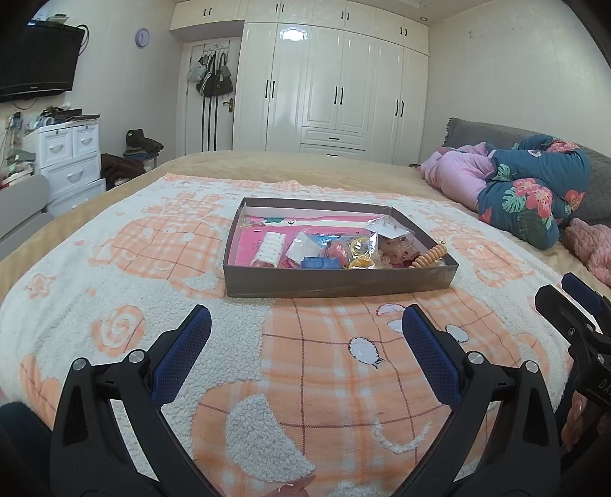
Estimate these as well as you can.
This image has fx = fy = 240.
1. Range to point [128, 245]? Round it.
29 centimetres.
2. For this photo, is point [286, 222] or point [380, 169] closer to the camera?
Point [286, 222].
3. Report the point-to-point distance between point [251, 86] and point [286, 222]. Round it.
259 centimetres.
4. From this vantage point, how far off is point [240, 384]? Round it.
14 centimetres.
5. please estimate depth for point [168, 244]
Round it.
31 centimetres.
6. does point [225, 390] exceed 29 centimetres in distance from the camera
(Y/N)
N.
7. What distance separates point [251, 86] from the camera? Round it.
223 centimetres.
